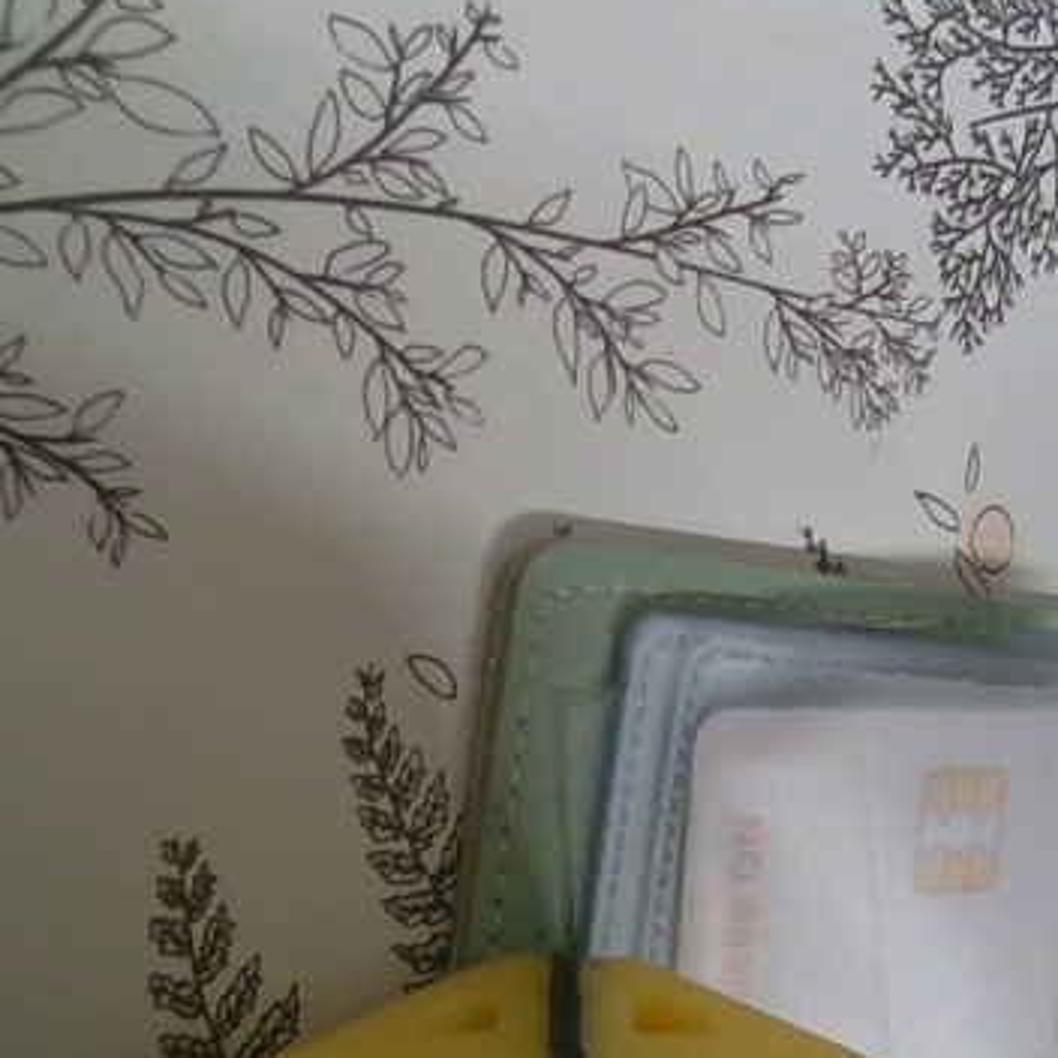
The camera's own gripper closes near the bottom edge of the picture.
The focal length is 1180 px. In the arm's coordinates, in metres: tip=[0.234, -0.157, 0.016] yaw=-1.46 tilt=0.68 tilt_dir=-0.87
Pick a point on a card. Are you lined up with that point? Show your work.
Card: at (933, 885)
Going straight down, the gripper lands at: (523, 990)
Gap right in the picture ~ 0.033 m
Gap up in the picture ~ 0.006 m
Picture right, in the arm's axes = (cos(yaw), sin(yaw)) = (cos(-1.46), sin(-1.46)) = (0.111, -0.994)
Picture up, in the arm's axes = (-sin(yaw), cos(yaw)) = (0.994, 0.111)
Move = gap right * picture right + gap up * picture up = 0.033 * (0.111, -0.994) + 0.006 * (0.994, 0.111) = (0.010, -0.032) m
New position = tip + move = (0.234, -0.157) + (0.010, -0.032) = (0.244, -0.189) m
Distance to move = sqrt(0.010**2 + (-0.032)**2) = 0.034 m
Lined up (within 0.02 m)? 0.034 >= 0.02, so no
